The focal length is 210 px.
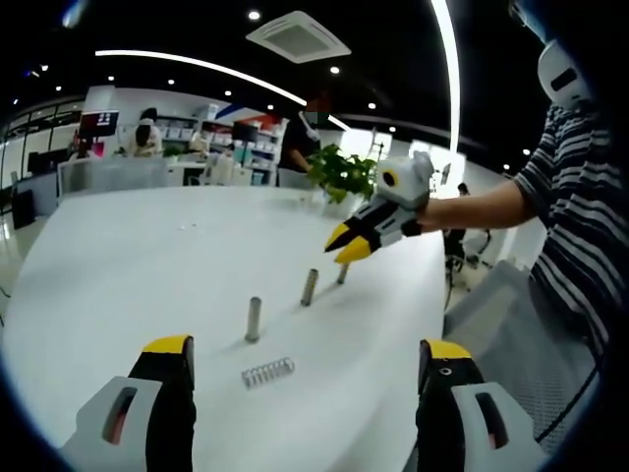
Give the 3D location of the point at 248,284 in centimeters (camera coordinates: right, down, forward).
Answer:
(-10.0, 6.5, 31.7)

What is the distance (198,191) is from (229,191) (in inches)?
6.94

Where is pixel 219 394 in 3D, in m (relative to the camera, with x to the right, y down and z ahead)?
(-0.082, 0.136, 0.138)

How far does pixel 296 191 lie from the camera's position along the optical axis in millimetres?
1436

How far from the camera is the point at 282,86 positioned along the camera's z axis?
12.285ft

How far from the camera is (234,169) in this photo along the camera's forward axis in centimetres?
274.8

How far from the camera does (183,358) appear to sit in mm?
68

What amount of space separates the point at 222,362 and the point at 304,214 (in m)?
0.724

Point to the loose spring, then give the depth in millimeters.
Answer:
(267, 372), 178 millimeters

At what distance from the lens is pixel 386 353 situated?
0.761ft

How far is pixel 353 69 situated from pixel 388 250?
3620 mm

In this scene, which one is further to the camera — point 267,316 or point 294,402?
point 267,316

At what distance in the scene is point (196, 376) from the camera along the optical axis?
0.483 ft

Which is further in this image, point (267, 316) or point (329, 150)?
point (329, 150)

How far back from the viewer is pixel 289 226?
651 millimetres

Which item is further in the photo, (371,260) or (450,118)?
(450,118)

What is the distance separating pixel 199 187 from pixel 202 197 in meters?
0.279

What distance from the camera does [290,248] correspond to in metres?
0.493
